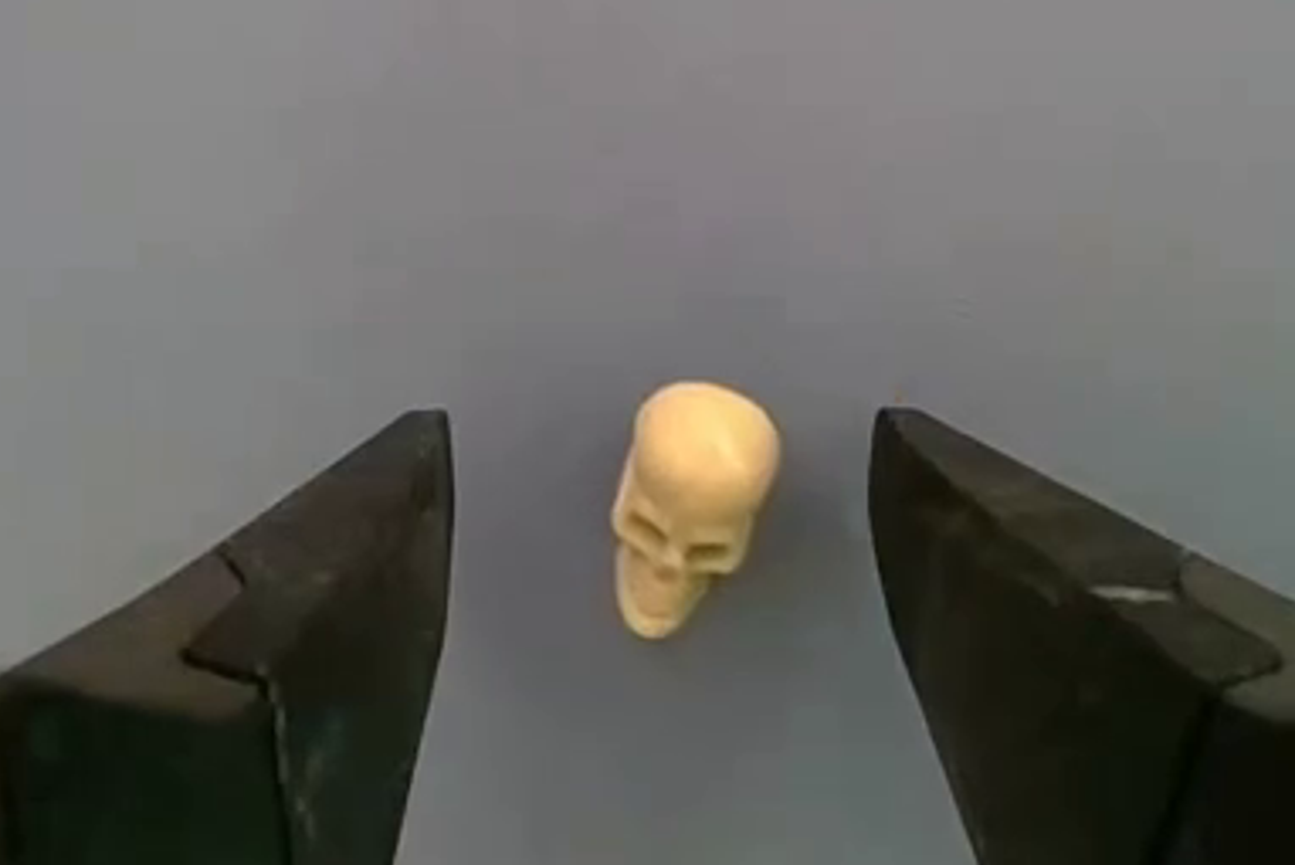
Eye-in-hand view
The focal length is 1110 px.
- longest side of the cream skull at pixel (700, 463): 2.6 cm.
- true width of the cream skull at pixel (700, 463): 1.3 cm.
